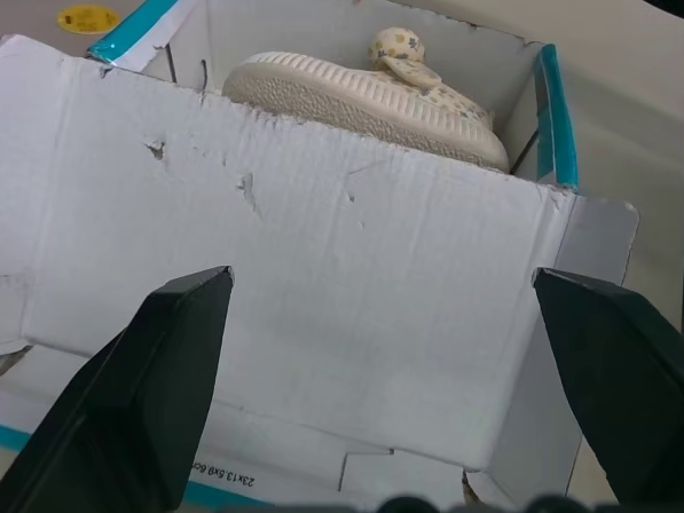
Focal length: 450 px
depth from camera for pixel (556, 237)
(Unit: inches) About 7.4 in.
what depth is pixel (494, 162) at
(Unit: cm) About 23.1 cm.
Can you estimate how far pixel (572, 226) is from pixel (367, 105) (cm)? About 11.5 cm.
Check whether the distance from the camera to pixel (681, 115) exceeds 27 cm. Yes.
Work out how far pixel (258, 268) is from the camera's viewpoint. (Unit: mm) About 194 mm.
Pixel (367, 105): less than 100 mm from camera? No.
